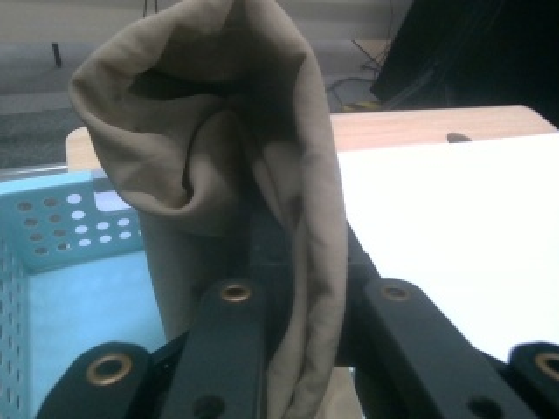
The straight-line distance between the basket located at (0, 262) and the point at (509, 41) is 173.4 centimeters.
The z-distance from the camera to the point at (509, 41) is 145.5 centimeters.
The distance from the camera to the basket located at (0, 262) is 22.5 centimeters.
